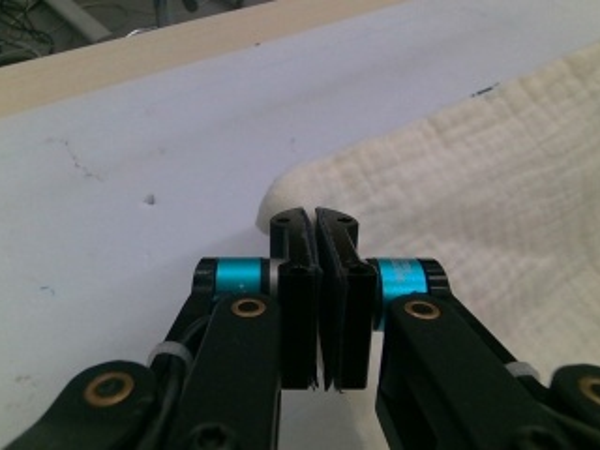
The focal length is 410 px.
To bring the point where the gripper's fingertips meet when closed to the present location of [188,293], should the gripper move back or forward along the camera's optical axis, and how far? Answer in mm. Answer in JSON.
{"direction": "forward", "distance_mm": 53}

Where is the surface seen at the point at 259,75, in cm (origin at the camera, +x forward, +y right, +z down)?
(26.3, -2.7, -9.7)

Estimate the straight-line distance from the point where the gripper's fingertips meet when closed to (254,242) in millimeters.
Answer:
75

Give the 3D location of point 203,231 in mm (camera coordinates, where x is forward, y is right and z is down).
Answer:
(186, -45, 3)

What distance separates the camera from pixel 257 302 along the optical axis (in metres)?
0.073

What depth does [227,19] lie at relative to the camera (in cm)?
30.0

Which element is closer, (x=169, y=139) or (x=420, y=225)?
(x=420, y=225)

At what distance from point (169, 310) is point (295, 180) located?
0.072 meters

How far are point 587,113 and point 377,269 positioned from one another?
0.161m

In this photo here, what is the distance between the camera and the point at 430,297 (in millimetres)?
77

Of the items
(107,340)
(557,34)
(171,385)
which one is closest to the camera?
(171,385)

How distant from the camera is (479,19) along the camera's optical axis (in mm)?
353

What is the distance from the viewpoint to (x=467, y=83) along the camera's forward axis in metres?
0.290

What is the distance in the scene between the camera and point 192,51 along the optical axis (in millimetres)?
273

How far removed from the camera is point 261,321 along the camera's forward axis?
0.224 ft

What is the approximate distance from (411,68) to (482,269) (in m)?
0.173

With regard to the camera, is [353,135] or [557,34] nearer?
[353,135]

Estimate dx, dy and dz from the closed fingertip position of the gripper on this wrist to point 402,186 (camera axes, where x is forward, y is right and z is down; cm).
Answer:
(5.0, 3.9, -2.3)

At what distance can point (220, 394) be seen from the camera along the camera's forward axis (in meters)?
0.053

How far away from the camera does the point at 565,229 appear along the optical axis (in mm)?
190

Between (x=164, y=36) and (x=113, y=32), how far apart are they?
120.9cm

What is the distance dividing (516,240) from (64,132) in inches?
9.02

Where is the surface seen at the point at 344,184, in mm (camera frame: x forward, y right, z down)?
(156, 16, -15)

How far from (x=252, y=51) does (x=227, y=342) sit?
0.846 feet

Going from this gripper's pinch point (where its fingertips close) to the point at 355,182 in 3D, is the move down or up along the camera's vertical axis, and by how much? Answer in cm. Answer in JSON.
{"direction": "up", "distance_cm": 2.4}

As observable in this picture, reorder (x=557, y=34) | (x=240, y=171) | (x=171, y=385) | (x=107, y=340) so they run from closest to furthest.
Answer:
1. (x=171, y=385)
2. (x=107, y=340)
3. (x=240, y=171)
4. (x=557, y=34)

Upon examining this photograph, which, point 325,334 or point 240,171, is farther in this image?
point 240,171
